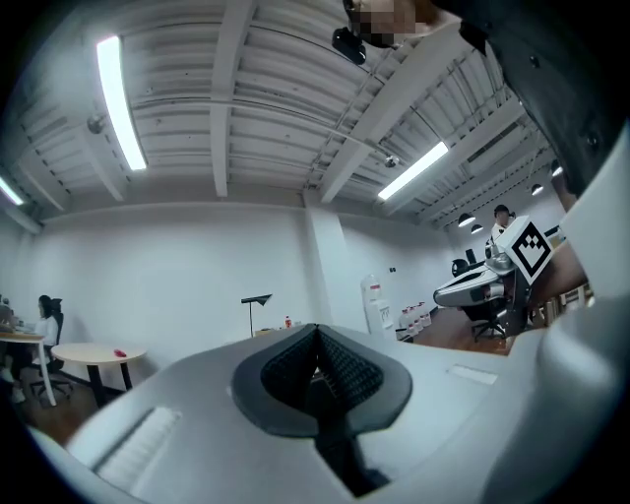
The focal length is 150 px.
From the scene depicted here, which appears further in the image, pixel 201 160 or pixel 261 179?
pixel 261 179

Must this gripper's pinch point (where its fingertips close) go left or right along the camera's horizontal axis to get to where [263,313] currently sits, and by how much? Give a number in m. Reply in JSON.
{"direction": "left", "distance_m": 0.656}

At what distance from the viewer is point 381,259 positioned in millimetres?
2987

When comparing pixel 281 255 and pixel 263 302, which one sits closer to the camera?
pixel 263 302

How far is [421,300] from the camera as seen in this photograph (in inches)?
126.12

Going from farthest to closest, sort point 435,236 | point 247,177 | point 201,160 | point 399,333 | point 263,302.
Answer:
1. point 435,236
2. point 399,333
3. point 247,177
4. point 201,160
5. point 263,302

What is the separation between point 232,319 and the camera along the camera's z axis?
158.0 centimetres

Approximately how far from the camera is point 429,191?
3.12m

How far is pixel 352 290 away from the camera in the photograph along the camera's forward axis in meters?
2.14

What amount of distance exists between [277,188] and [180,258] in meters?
1.83

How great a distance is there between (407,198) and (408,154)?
44.23 inches

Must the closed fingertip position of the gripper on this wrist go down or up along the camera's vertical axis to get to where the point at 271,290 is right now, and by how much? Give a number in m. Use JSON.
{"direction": "down", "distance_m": 0.487}

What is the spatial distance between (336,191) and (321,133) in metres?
0.91

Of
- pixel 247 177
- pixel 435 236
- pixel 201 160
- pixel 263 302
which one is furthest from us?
pixel 435 236

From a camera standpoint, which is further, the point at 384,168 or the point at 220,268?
the point at 384,168

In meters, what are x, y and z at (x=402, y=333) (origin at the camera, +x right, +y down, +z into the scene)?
(1.650, 1.540, 2.294)

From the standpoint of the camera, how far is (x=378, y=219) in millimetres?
3352

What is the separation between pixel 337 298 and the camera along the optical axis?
197.3 cm

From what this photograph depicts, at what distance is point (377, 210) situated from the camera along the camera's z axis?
11.344 ft

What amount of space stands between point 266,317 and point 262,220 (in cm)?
141.3

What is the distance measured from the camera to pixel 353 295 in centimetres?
211.8

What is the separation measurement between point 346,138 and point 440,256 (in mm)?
5445

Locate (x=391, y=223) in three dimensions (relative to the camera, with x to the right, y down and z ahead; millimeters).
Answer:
(2053, -714, 3596)

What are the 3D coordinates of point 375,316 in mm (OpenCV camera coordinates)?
(994, 1056, 2148)

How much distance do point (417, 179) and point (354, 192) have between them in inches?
56.53

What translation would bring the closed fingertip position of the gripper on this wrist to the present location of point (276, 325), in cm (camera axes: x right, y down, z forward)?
(-49.7, 92.2, 166.2)

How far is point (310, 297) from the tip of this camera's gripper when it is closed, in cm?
208.8
